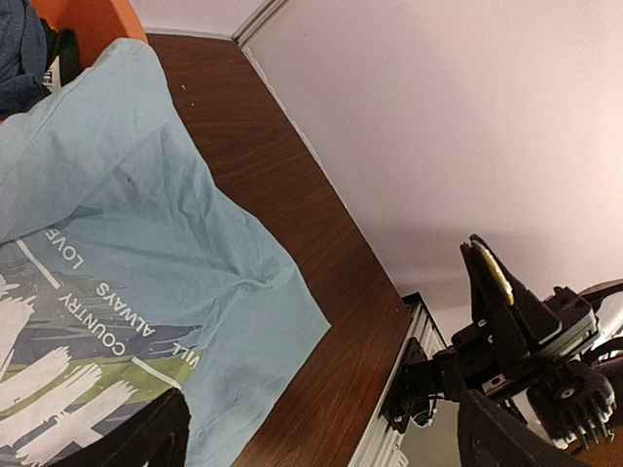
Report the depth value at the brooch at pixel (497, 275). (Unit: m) That's 0.17 metres.
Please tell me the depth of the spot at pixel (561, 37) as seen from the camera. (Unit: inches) Somewhere near 15 inches.
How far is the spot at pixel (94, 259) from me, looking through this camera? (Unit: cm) 25 centimetres or so.
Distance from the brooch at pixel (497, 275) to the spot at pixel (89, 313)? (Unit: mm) Approximately 311 millimetres.
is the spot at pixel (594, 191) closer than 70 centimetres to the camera yes
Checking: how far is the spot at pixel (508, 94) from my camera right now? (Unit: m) Its depth is about 0.48 metres.
